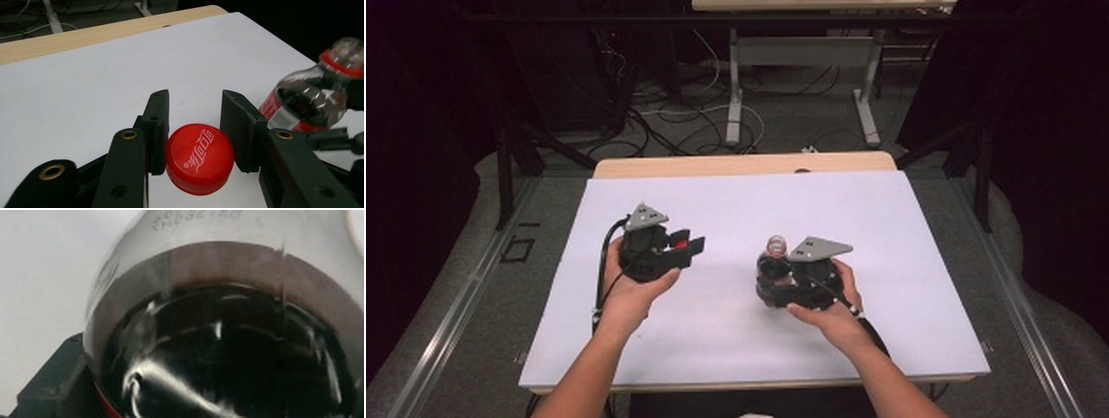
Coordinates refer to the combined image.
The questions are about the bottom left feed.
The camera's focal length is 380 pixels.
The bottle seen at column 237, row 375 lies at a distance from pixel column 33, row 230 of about 30.5 centimeters.
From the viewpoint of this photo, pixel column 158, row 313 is 6.9 centimeters away.
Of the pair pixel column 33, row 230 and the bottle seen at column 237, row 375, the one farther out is pixel column 33, row 230.
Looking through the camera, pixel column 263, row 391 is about 6.5 centimeters away.
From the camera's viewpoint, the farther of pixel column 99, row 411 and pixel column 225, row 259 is pixel column 99, row 411.
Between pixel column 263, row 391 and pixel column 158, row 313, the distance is 2.3 centimeters.
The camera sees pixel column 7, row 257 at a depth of 30.2 centimeters.
